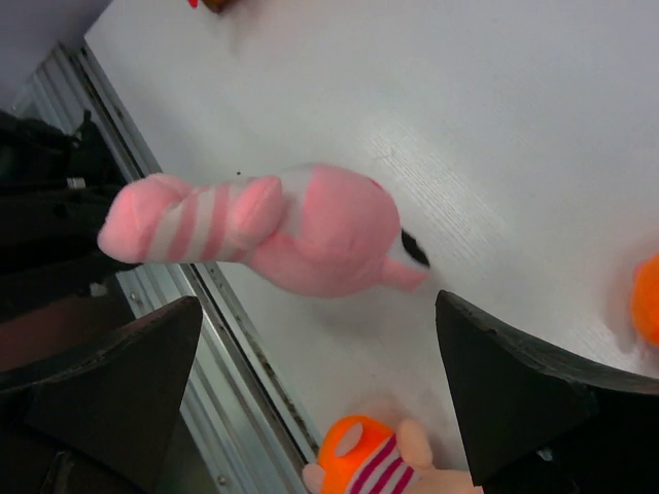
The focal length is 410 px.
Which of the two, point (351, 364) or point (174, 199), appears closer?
point (174, 199)

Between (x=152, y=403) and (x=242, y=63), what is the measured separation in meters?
0.48

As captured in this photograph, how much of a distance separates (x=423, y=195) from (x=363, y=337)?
144 mm

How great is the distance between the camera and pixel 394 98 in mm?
409

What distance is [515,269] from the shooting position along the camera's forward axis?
1.111 feet

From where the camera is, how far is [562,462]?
0.224 ft

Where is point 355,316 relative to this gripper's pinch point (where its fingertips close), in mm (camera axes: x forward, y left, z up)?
(239, -28, -44)

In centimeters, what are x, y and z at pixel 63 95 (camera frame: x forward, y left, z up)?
(63.8, 42.5, 24.5)

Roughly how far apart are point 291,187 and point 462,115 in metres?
0.24

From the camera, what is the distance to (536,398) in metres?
0.08

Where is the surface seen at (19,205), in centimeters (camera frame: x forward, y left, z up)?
(20.1, 15.7, 2.2)

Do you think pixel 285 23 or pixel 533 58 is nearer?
pixel 533 58

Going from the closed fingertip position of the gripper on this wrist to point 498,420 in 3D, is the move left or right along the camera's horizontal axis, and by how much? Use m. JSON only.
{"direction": "right", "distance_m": 0.044}

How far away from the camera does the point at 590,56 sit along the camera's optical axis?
1.119 feet

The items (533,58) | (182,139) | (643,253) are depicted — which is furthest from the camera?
(182,139)

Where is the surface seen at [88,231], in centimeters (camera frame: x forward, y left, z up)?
(22.8, 13.8, 1.1)

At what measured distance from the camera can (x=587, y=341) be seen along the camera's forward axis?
12.21 inches

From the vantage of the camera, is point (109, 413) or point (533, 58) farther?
point (533, 58)

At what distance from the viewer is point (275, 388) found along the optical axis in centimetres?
41.5

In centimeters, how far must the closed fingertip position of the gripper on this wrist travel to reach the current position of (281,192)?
7.7

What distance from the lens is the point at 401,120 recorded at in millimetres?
402

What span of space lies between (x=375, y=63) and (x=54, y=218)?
0.34 m

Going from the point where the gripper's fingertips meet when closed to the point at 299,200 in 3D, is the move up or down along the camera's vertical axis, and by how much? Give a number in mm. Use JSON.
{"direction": "up", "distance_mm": 45}

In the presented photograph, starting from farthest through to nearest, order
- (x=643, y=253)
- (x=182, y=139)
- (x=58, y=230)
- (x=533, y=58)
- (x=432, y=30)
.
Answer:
1. (x=182, y=139)
2. (x=432, y=30)
3. (x=533, y=58)
4. (x=643, y=253)
5. (x=58, y=230)

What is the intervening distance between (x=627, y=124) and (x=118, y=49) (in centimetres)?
65.4

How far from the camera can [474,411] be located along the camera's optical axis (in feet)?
0.36

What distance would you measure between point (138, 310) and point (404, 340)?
33.2 cm
